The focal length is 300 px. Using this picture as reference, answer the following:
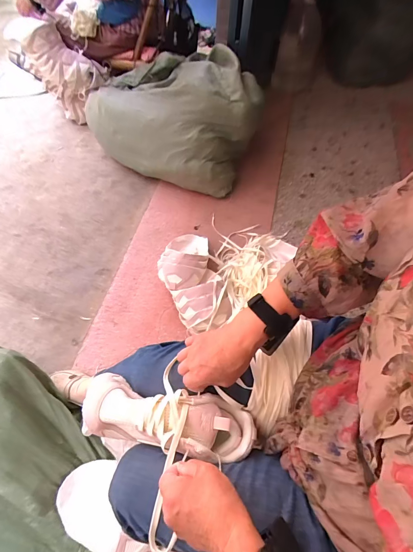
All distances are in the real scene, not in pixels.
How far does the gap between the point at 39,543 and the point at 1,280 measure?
2.651 feet

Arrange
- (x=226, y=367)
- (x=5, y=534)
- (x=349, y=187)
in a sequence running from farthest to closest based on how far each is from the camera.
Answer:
(x=349, y=187) > (x=5, y=534) > (x=226, y=367)

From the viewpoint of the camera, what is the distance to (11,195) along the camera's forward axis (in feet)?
4.31

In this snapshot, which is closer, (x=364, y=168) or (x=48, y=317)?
(x=48, y=317)

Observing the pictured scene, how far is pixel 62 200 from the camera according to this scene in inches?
50.08

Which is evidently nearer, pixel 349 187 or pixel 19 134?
pixel 349 187

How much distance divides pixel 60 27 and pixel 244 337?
5.477ft

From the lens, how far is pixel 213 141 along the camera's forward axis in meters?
1.09

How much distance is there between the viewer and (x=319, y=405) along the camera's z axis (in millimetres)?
324

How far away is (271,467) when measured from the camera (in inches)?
15.43

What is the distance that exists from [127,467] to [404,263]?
0.40m

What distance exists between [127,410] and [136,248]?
0.79 meters

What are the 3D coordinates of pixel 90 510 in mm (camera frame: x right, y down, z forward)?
(-244, 494, 624)

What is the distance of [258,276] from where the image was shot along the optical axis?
37.58 inches

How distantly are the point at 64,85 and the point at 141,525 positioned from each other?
1656mm

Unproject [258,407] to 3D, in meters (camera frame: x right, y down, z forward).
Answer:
(0.076, 0.192, 0.431)

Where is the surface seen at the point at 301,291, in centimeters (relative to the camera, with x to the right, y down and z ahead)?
(11.1, 1.8, 34.7)

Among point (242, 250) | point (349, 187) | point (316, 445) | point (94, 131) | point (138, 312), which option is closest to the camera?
point (316, 445)

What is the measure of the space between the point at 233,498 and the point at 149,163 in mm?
1130

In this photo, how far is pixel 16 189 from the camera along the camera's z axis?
1.33 metres

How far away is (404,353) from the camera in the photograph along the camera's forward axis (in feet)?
0.68

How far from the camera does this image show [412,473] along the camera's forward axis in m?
0.18

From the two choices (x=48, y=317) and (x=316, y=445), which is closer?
(x=316, y=445)
